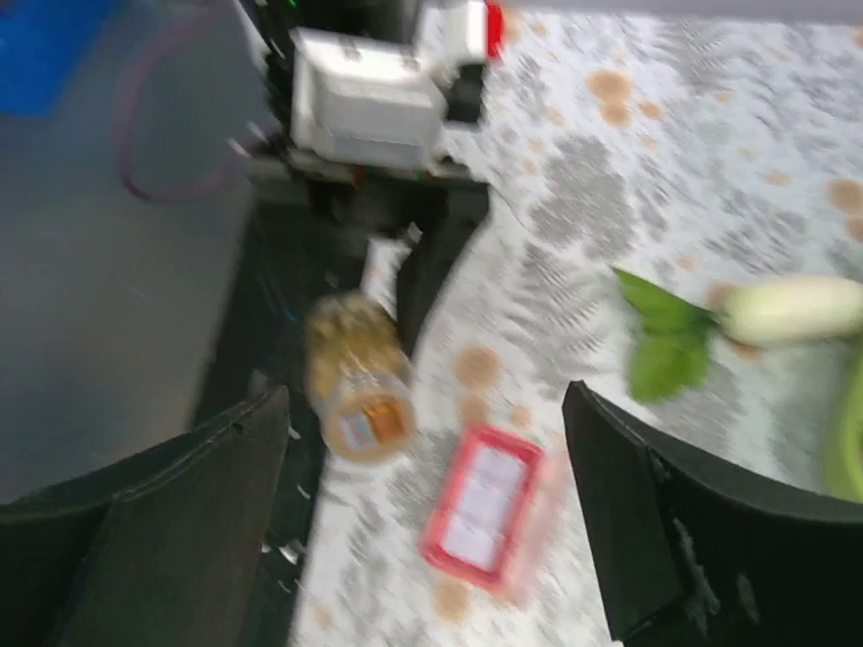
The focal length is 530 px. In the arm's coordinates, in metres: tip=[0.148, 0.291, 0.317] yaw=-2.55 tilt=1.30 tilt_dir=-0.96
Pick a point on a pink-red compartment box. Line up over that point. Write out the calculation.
Pink-red compartment box: at (480, 437)
Where the gripper would land: (453, 507)
Gap right in the picture: about 0.024 m
Gap up in the picture: about 0.055 m
Picture right, in the arm's axes = (cos(yaw), sin(yaw)) = (cos(-2.55), sin(-2.55)) = (-0.830, -0.558)
Picture up, in the arm's axes = (-sin(yaw), cos(yaw)) = (0.558, -0.830)
Move = gap right * picture right + gap up * picture up = 0.024 * (-0.830, -0.558) + 0.055 * (0.558, -0.830) = (0.011, -0.059) m
New position = tip + move = (0.148, 0.291) + (0.011, -0.059) = (0.159, 0.232) m
Length of the move = sqrt(0.011^2 + (-0.059)^2) = 0.060 m
Lined up to begin with (within 0.02 m)? 0.060 >= 0.02, so no
